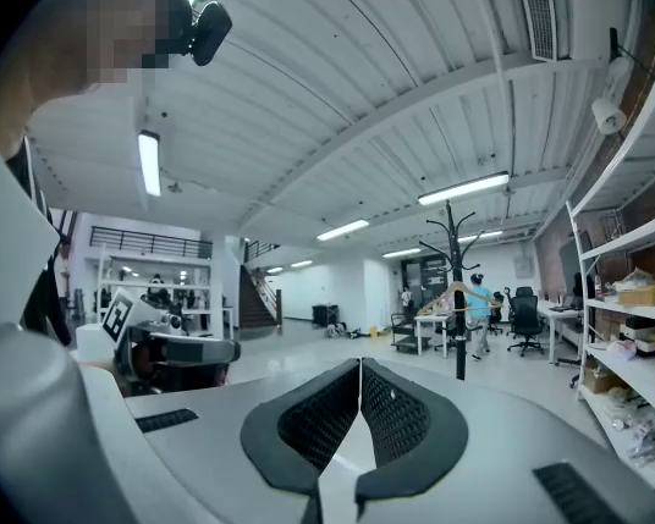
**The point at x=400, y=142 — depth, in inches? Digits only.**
69.5

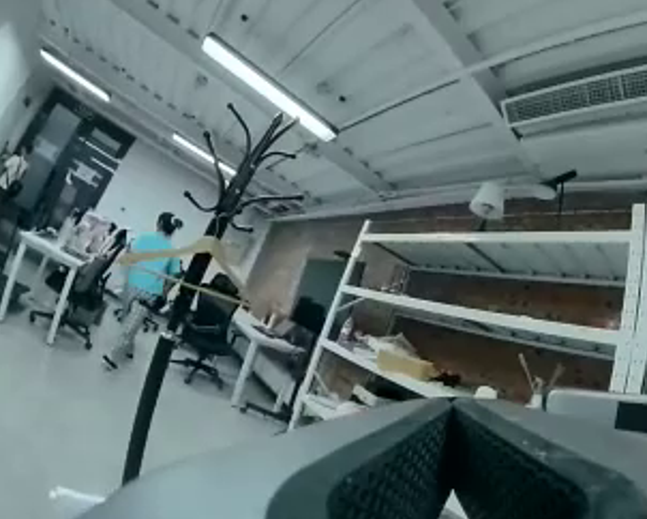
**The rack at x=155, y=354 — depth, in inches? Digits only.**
37.2

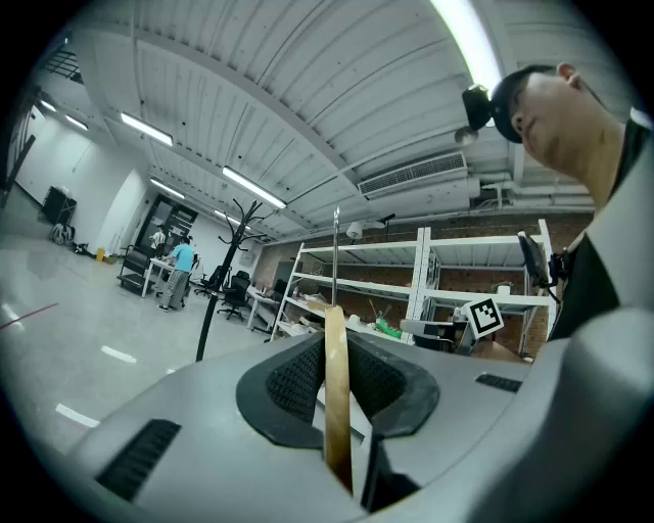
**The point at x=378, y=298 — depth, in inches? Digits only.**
78.6

